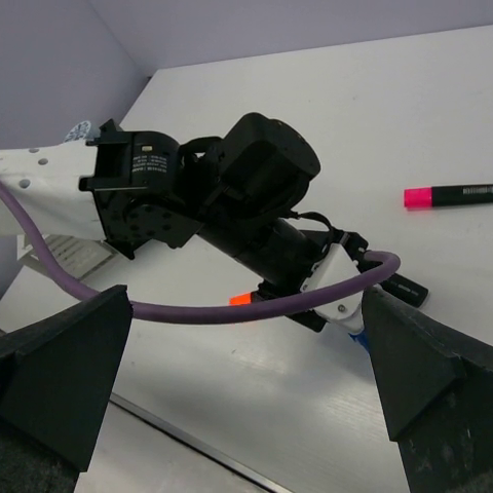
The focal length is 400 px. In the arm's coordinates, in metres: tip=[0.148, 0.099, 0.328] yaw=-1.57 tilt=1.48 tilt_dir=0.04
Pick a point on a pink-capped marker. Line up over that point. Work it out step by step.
Pink-capped marker: pixel (452, 194)
Where the gripper would land: (399, 432)
Error right in the image ≈ 0.109 m
Error up in the image ≈ 0.247 m
Image right, in the arm's axes = (cos(yaw), sin(yaw)) = (cos(-1.57), sin(-1.57)) = (0.001, -1.000)
Image up, in the arm's axes = (-sin(yaw), cos(yaw)) = (1.000, 0.001)
Move = error right * image right + error up * image up = 0.109 * (0.001, -1.000) + 0.247 * (1.000, 0.001) = (0.247, -0.109) m
New position = tip + move = (0.148, 0.099) + (0.247, -0.109) = (0.395, -0.010) m
Length of the move = sqrt(0.247^2 + (-0.109)^2) = 0.270 m
Lined up already (within 0.02 m)? 0.270 >= 0.02, so no
